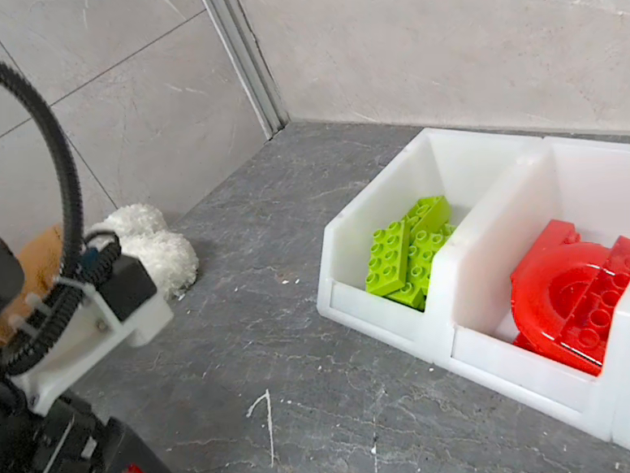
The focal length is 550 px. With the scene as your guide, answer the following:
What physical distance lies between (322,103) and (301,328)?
1.471 feet

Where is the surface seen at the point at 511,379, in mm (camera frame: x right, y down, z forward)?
(119, 81, 311)

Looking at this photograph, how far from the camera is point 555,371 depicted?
0.291 m

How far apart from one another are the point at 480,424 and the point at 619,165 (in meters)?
0.195

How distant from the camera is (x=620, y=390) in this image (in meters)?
0.260

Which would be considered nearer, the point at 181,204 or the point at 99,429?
the point at 99,429

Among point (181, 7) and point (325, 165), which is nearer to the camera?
point (325, 165)

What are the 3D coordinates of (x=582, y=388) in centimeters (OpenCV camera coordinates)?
(14.7, 7.8, 27.8)

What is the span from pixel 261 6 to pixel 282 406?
1.927ft

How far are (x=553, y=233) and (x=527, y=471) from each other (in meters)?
0.163

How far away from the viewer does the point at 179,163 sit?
85.6 centimetres

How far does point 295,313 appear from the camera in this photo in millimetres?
507

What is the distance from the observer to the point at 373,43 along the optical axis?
2.310 ft

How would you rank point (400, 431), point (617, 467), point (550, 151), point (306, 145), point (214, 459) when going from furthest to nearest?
point (306, 145)
point (214, 459)
point (550, 151)
point (400, 431)
point (617, 467)

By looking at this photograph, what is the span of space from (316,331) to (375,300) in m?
0.091

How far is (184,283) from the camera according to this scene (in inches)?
24.12

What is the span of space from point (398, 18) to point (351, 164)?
173 millimetres

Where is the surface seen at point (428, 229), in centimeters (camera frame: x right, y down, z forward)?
(9.8, -0.5, 45.4)

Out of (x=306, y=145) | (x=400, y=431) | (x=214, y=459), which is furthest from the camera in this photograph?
(x=306, y=145)

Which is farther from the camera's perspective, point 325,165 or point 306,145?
point 306,145

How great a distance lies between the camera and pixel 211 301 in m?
0.582

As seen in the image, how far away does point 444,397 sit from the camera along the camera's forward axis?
14.41 inches

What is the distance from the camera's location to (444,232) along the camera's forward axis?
0.461m
